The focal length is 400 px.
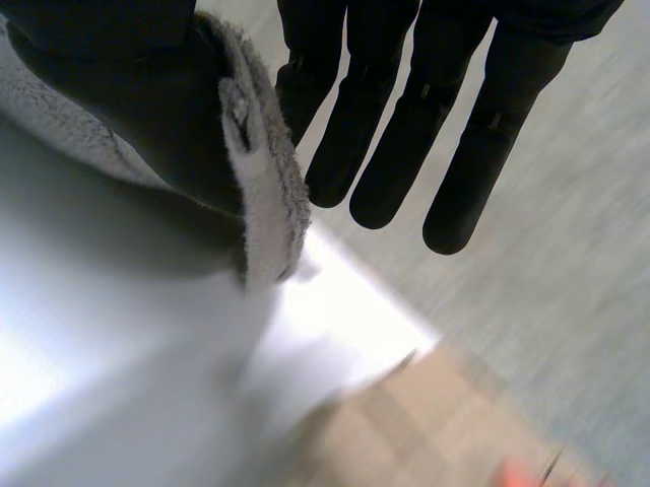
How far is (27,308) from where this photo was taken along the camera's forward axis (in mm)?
186

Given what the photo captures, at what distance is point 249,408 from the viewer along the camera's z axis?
222 mm

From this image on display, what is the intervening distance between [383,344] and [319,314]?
0.284 feet

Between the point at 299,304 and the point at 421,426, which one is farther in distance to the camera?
the point at 299,304

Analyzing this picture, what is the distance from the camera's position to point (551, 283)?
1.640 feet

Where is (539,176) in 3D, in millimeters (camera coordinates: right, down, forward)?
(264, -78, 481)

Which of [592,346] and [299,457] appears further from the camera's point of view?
[592,346]

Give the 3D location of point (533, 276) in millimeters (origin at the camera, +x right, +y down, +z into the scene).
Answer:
(270, 46, 506)

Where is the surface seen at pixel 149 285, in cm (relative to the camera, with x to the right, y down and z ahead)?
(-10.5, 2.8, 24.4)

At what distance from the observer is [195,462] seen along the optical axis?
0.175 m

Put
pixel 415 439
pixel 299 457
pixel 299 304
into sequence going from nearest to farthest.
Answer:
pixel 299 457
pixel 415 439
pixel 299 304

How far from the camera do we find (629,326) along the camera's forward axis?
1.582 feet

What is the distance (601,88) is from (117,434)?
0.558 m

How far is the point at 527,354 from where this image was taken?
20.35 inches

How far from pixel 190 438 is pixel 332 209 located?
40.2 cm

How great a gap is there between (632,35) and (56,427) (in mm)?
607

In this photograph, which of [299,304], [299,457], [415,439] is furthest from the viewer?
[299,304]

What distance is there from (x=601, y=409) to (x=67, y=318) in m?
0.601

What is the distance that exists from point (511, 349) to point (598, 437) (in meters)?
0.152

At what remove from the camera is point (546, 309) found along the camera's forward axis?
0.513 m

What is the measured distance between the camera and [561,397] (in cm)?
51.7

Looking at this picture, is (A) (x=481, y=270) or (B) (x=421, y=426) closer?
(B) (x=421, y=426)

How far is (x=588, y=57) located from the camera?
45.1 cm
